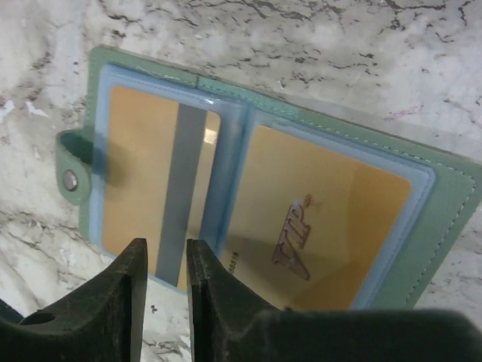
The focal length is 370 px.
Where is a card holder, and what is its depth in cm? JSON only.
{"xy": [312, 196], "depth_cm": 13.0}
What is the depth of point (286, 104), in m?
0.133
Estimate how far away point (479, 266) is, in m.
0.121
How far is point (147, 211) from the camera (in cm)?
17.4
